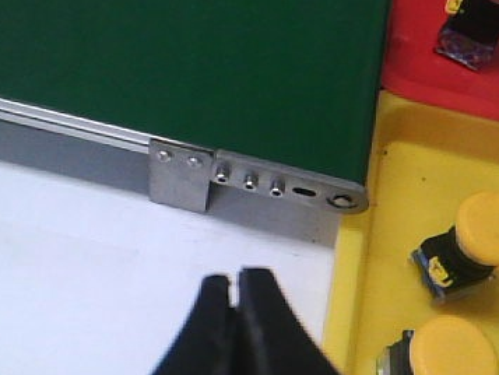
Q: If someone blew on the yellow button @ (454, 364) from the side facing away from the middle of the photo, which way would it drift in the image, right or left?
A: left
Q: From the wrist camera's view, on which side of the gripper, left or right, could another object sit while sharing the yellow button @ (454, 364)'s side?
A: right
